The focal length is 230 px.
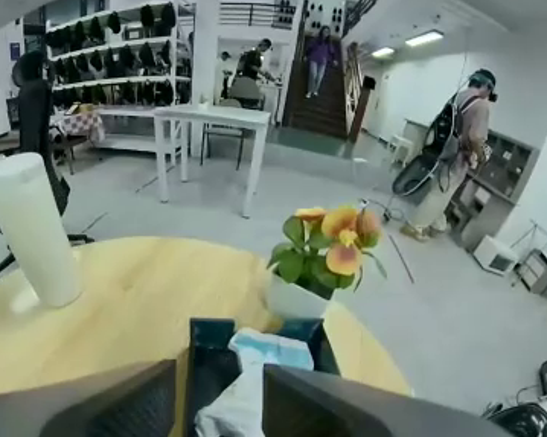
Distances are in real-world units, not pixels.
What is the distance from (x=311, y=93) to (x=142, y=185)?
3.94m

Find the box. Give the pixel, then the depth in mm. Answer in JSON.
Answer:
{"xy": [209, 338], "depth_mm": 196}

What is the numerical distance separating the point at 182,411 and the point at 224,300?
0.463 feet

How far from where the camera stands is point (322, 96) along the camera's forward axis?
181.86 inches

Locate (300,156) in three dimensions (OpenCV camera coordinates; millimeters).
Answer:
(436, -970, 3655)

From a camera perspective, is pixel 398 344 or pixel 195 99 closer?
pixel 398 344

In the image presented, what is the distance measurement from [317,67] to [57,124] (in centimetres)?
461.6

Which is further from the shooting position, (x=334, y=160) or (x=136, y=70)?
(x=334, y=160)

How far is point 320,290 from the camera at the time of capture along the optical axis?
224 mm

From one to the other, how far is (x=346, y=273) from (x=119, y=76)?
334.6cm

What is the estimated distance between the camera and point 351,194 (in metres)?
2.81

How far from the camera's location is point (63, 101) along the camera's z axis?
227.6cm

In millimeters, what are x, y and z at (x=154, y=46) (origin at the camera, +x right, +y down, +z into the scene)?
(-1193, -1974, 2084)

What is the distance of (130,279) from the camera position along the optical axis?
0.26 meters

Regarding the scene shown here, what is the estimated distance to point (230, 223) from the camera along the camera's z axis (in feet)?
5.83

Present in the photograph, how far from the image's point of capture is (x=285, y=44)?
411.5 cm

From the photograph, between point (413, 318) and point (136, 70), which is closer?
point (413, 318)

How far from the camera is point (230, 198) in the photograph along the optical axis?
2116 millimetres
